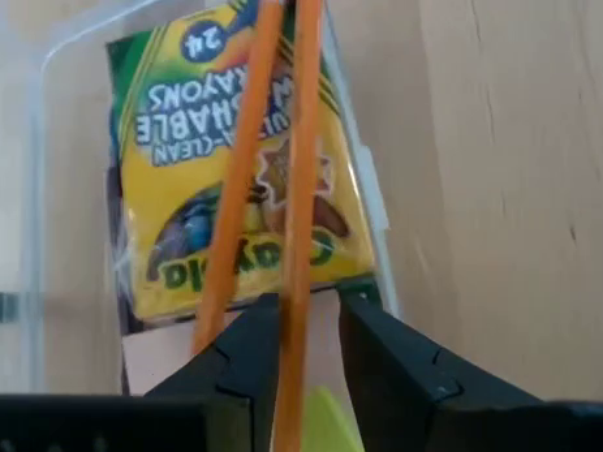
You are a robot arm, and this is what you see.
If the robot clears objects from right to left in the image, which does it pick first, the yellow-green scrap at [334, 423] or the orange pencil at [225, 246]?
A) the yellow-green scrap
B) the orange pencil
A

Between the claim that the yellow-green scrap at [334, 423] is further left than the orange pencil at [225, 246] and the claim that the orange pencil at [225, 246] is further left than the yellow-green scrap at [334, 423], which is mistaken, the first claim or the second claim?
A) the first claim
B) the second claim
A

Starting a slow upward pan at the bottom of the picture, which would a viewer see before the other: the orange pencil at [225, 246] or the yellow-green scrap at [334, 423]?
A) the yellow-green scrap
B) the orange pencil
A

